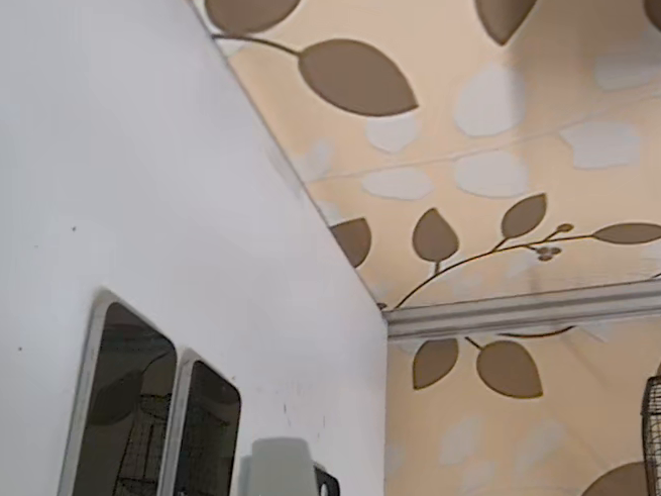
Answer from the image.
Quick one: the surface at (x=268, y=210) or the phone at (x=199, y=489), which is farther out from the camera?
the surface at (x=268, y=210)
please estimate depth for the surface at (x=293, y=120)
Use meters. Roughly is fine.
about 0.67 meters
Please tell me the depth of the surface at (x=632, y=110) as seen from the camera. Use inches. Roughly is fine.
about 25 inches
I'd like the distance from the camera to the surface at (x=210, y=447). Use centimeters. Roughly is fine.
about 43 centimeters
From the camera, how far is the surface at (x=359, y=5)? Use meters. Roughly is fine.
about 0.56 meters
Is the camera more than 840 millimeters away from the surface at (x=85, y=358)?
no
